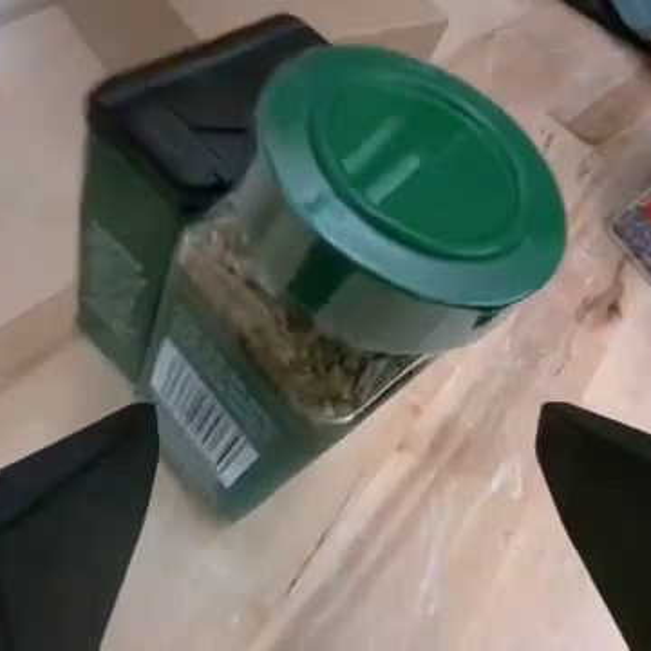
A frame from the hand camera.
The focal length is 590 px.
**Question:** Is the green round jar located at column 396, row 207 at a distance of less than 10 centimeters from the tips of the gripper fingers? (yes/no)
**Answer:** yes

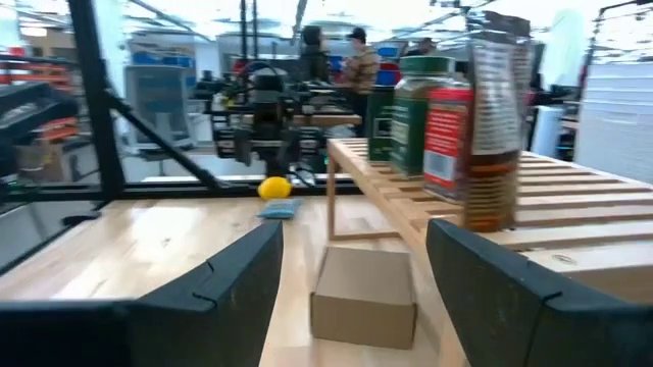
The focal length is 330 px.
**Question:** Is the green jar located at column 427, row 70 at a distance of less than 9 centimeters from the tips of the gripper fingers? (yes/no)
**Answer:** no

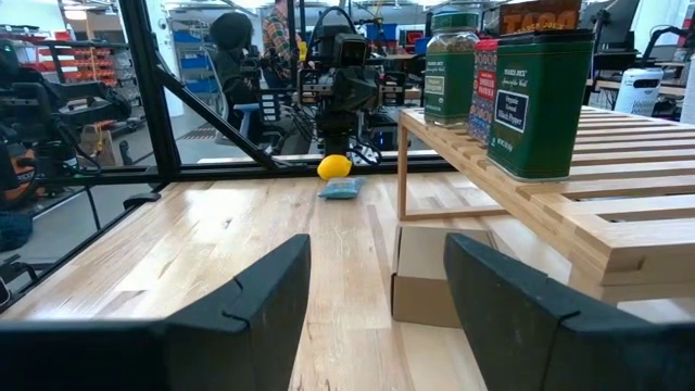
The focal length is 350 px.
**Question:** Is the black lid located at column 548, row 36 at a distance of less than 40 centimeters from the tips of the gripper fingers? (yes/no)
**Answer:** yes

